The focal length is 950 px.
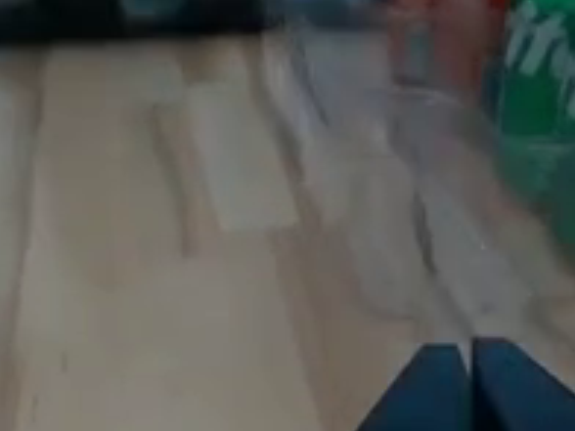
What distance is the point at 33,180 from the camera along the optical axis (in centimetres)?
52.8

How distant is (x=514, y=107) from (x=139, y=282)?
20.4 cm

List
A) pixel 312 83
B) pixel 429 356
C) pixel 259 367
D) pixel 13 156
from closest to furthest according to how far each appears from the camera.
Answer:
pixel 429 356
pixel 259 367
pixel 13 156
pixel 312 83

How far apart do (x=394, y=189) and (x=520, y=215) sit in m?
0.069

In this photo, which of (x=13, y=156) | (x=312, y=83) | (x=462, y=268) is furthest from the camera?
(x=312, y=83)

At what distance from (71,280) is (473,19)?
0.267m

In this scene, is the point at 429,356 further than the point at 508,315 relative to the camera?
No

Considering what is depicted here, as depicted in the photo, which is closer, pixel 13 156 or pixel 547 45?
pixel 547 45

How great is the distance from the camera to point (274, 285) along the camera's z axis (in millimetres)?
430

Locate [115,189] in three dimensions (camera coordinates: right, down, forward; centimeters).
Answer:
(-9.1, -1.4, 51.5)

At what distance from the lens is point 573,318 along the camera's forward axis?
0.400m

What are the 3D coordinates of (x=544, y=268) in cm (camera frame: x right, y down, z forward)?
(12.0, 2.5, 43.7)

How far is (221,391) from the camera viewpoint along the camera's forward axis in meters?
0.366

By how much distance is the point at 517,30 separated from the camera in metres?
0.459

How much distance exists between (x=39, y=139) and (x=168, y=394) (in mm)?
259

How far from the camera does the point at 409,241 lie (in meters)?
0.461

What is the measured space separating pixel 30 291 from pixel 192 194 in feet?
0.367

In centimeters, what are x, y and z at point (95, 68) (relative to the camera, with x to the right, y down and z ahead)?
(-13.5, -10.4, 68.3)

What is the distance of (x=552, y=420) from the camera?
0.080 meters

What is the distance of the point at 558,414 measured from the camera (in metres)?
0.082

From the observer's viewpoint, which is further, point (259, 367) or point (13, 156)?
point (13, 156)

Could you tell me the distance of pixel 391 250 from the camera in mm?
454

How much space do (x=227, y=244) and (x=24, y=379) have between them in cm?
12.4
